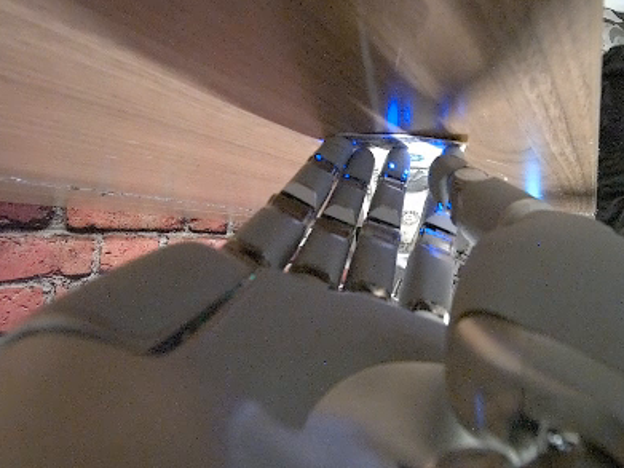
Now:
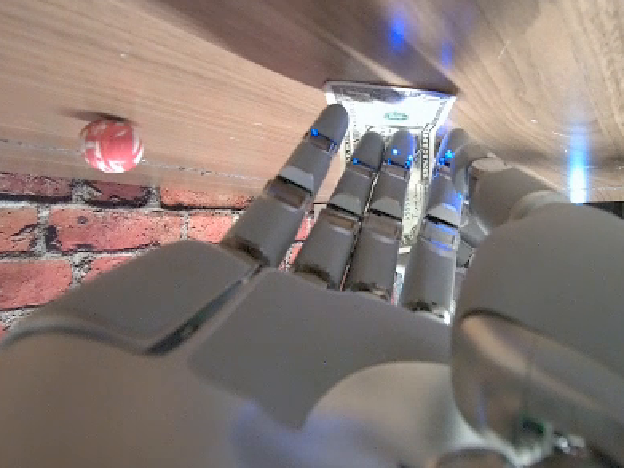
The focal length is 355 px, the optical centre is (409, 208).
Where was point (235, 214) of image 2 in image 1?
[161, 237]
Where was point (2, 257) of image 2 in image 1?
out of view
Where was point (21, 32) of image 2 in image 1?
out of view
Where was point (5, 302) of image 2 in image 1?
out of view
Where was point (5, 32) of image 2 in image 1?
out of view
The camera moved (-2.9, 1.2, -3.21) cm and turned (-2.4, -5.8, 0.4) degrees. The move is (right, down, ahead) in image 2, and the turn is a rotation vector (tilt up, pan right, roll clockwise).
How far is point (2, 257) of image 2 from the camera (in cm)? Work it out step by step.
Match in image 1: out of view, so can't triangulate
Estimated depth: about 47.8 cm
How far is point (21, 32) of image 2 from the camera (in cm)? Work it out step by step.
Match in image 1: out of view, so can't triangulate
Estimated depth: about 13.1 cm
